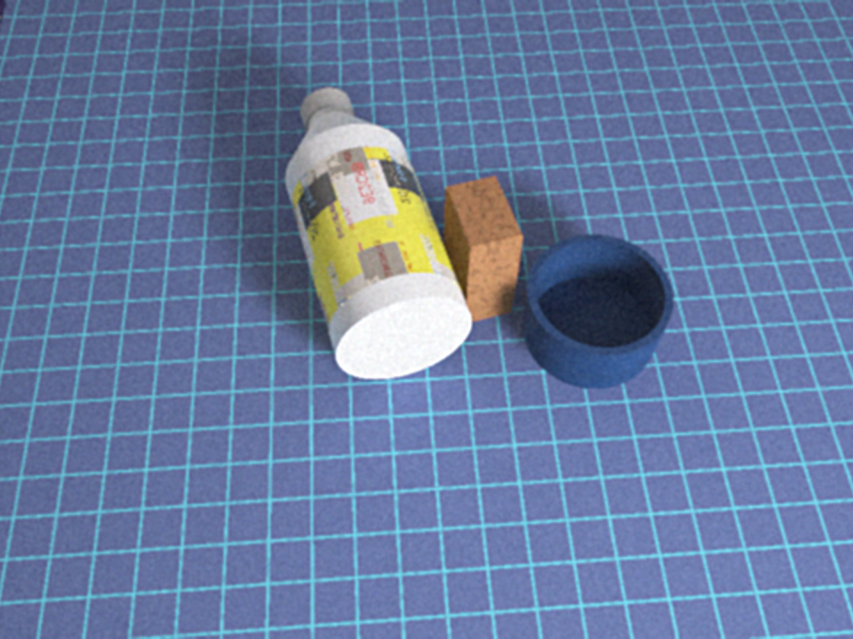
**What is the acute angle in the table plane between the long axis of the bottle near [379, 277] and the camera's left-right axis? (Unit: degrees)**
roughly 73°

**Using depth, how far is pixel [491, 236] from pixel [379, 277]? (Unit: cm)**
roughly 5.9 cm

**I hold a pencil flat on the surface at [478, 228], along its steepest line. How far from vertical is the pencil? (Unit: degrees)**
roughly 90°

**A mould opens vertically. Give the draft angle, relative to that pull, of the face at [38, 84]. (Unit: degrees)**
roughly 90°

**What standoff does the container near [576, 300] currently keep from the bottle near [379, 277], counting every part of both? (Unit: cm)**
roughly 3.1 cm

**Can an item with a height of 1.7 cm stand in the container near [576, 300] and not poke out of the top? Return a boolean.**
true

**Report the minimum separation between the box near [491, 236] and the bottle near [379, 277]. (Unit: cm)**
roughly 0.5 cm

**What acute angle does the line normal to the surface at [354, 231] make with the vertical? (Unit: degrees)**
roughly 19°

